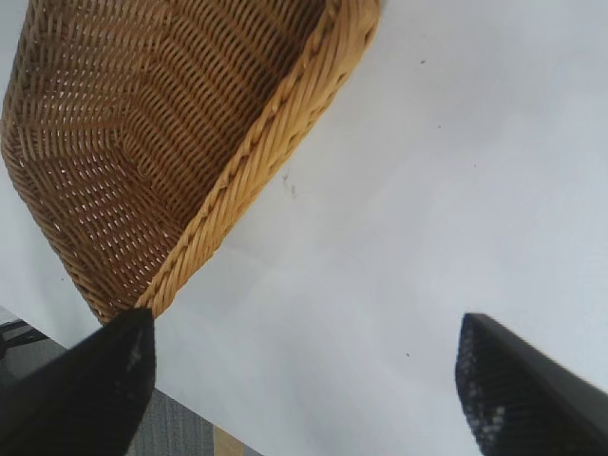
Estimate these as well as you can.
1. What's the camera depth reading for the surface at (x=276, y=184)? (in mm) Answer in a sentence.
The depth is 321 mm.
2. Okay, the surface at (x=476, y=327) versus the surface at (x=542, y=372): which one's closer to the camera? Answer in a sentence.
The surface at (x=542, y=372) is in front.
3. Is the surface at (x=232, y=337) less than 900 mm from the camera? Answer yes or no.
Yes
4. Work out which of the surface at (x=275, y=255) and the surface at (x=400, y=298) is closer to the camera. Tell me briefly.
Going with the surface at (x=400, y=298).
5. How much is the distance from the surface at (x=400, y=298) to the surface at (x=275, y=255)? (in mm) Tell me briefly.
Best guess: 92 mm.
